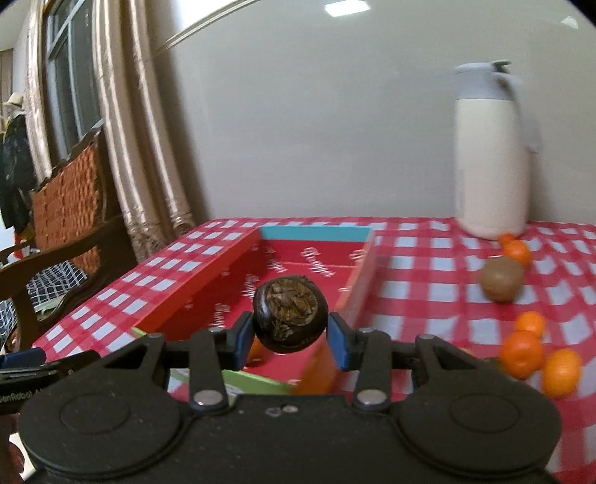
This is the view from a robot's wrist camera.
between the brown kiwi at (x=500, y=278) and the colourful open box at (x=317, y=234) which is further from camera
the colourful open box
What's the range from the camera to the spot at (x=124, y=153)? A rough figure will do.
61 centimeters
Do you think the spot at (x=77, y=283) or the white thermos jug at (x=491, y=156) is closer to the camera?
the white thermos jug at (x=491, y=156)
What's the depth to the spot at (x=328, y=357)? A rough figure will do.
19 centimeters
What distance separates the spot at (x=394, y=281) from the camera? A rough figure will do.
32 centimeters
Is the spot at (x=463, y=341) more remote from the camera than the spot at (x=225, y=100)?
no
